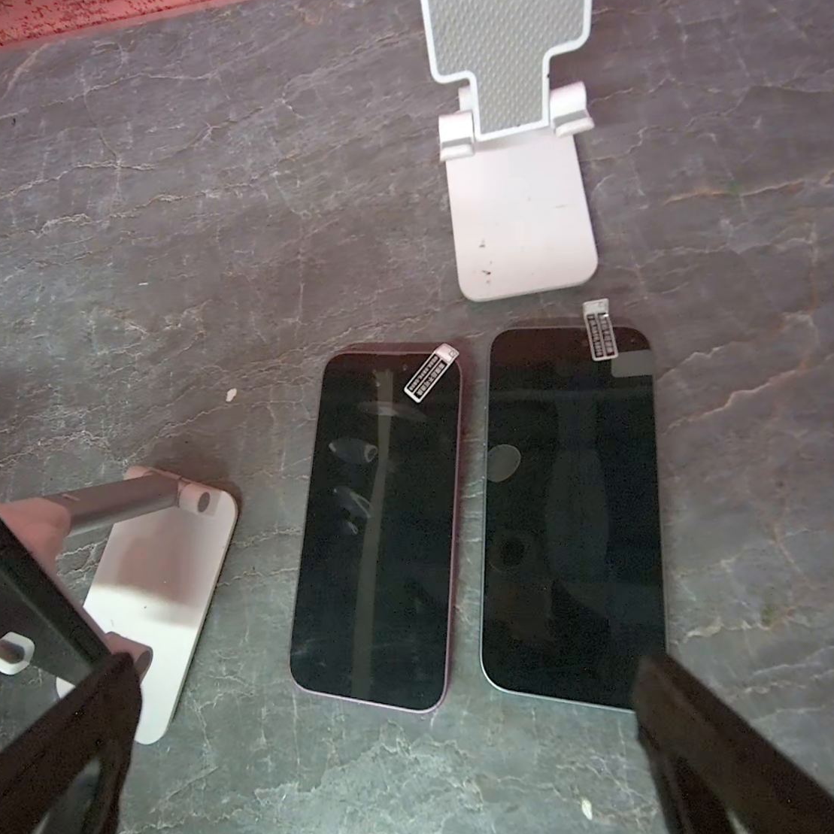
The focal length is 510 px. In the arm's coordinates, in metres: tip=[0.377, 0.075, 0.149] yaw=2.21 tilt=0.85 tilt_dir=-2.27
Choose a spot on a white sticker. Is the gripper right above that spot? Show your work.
White sticker: at (444, 353)
Where the gripper would land: (459, 640)
Offset right in the image ≈ 0.000 m
Offset up in the image ≈ 0.119 m
Image right, in the arm's axes = (cos(yaw), sin(yaw)) = (cos(2.21), sin(2.21)) = (-0.597, 0.803)
Image up, in the arm's axes = (-sin(yaw), cos(yaw)) = (-0.803, -0.597)
Move = offset right * image right + offset up * image up = 0.000 * (-0.597, 0.803) + 0.119 * (-0.803, -0.597) = (-0.096, -0.071) m
New position = tip + move = (0.377, 0.075) + (-0.096, -0.071) = (0.281, 0.004) m
Distance to move = sqrt((-0.096)^2 + (-0.071)^2) = 0.119 m
Lined up (within 0.02 m)? 0.119 >= 0.02, so no
